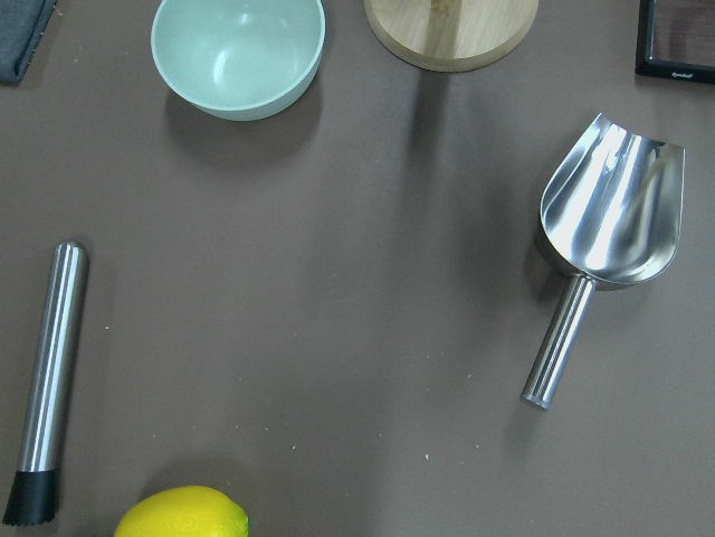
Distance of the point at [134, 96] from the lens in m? about 0.449 m
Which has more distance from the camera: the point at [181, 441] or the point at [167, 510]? the point at [181, 441]
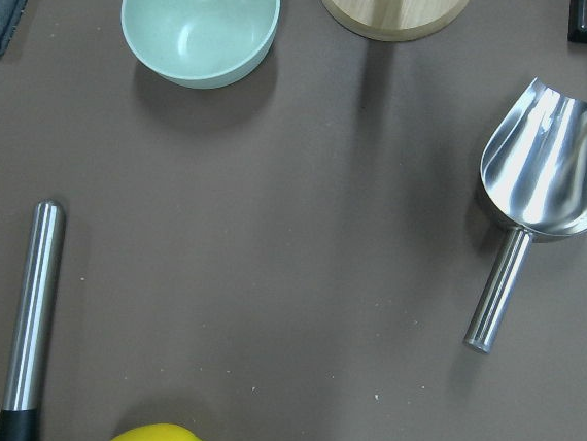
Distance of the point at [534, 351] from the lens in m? about 0.367 m
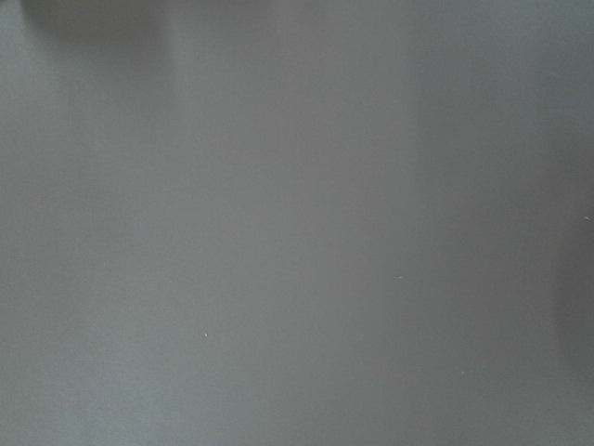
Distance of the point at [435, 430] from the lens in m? about 0.348 m
